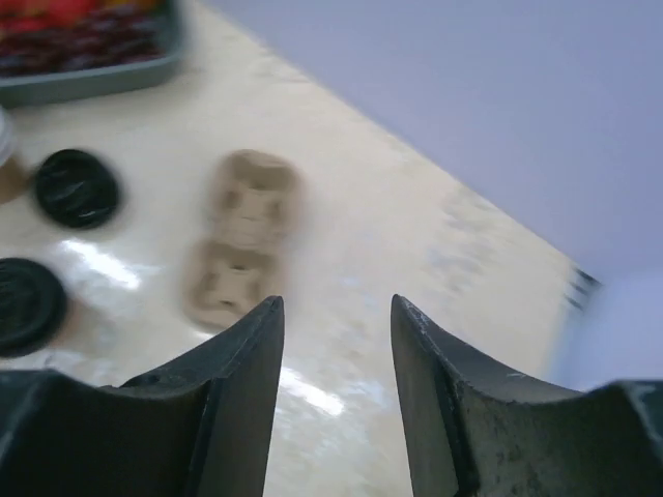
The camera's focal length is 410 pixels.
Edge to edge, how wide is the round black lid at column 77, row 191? 9.2 cm
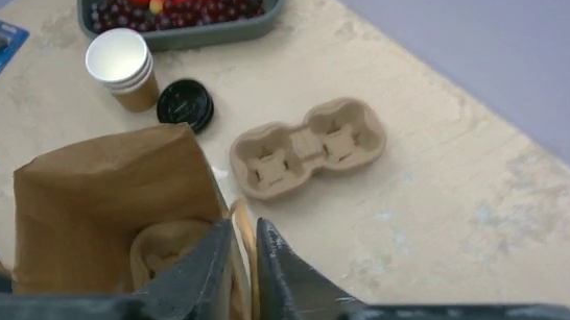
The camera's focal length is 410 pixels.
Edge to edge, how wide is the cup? 8.0 cm
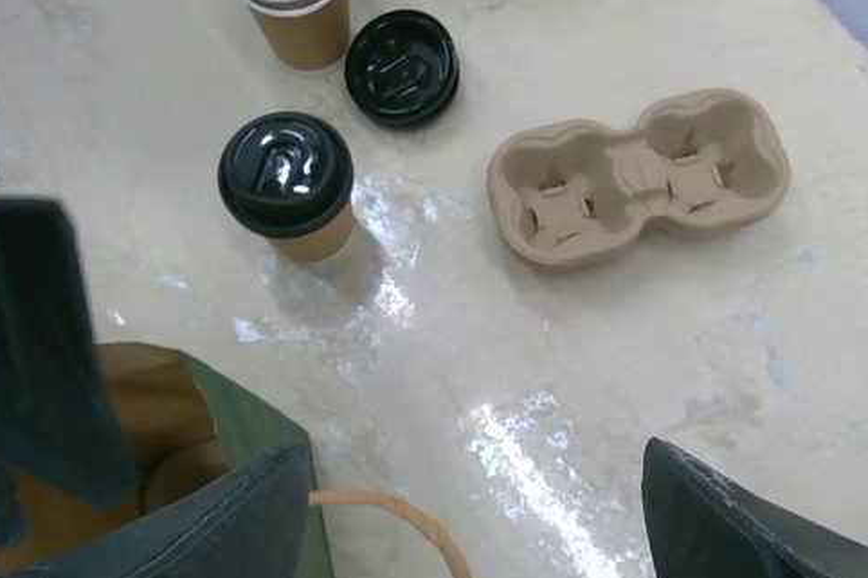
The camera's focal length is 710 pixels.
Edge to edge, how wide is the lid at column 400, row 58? 8.9 cm
